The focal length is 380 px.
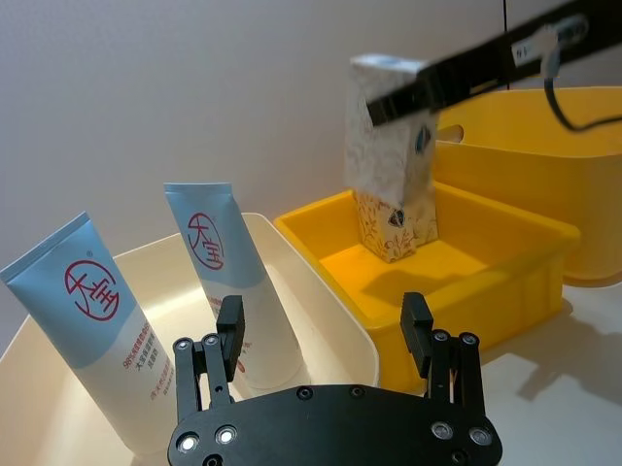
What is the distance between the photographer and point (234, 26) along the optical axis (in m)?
0.413

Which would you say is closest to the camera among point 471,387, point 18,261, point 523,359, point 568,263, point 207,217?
point 471,387

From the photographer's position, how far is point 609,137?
42.4 centimetres

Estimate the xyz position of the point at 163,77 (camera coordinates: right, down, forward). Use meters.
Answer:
(-0.156, -0.168, 0.405)

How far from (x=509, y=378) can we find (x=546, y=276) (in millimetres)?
77

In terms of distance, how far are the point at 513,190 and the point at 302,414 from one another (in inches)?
11.52

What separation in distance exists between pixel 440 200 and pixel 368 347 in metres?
0.244

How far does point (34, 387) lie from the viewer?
30.4cm

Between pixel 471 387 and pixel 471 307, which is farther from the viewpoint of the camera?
pixel 471 307

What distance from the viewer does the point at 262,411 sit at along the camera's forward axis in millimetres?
115

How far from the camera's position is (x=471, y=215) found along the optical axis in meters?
0.369

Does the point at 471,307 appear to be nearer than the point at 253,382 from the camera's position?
Yes

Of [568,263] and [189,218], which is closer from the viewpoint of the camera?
[189,218]

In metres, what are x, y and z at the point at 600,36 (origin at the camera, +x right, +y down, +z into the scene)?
(0.118, -0.081, 0.155)

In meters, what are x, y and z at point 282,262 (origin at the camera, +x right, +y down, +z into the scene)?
(-0.029, 0.029, 0.398)

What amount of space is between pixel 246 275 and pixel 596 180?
25.3cm

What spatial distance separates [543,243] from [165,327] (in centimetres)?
37.7

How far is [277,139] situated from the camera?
46.8cm

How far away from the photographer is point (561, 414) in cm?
23.1

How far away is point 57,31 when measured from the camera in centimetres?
36.2

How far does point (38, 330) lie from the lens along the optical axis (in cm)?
35.2

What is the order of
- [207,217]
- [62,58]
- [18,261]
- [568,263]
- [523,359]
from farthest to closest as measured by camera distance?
[62,58] → [568,263] → [523,359] → [207,217] → [18,261]

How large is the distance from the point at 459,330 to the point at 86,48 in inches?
16.66
